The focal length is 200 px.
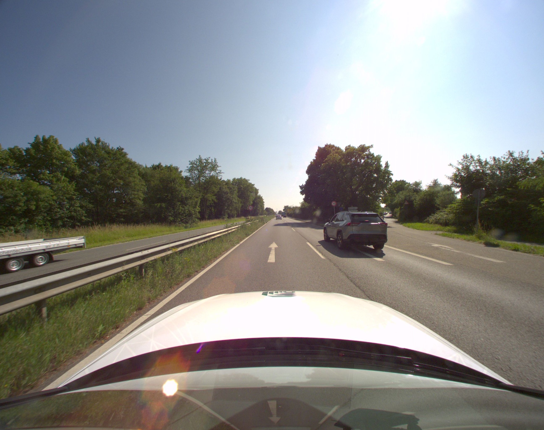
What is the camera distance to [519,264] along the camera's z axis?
6259mm

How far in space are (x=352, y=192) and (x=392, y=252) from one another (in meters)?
28.2

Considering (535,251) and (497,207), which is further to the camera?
(497,207)

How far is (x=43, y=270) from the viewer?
23.6ft

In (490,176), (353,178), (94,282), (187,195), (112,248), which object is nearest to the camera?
(94,282)

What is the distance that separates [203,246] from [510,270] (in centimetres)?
935

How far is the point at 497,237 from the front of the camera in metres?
13.7

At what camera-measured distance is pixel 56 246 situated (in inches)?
320

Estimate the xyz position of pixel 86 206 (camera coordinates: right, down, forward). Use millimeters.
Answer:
(-23521, -842, 25269)

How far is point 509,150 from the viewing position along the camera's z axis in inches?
632

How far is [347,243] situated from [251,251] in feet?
13.0

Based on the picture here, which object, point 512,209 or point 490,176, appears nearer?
point 512,209

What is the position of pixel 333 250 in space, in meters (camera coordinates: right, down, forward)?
(2.42, 1.53, 8.52)

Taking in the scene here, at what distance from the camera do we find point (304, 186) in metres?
39.6

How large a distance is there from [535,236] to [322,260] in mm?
14759

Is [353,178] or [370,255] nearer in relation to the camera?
[370,255]

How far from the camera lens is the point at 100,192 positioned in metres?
29.3

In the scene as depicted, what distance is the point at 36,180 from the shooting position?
24.3 metres

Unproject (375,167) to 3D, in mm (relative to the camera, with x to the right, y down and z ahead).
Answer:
(14729, -6718, 29898)

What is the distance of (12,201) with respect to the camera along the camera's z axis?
20.2 metres

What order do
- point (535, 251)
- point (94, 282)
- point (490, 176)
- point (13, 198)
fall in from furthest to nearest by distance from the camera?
point (13, 198) > point (490, 176) > point (535, 251) > point (94, 282)

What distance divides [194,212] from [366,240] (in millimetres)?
31259

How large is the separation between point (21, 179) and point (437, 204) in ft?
172
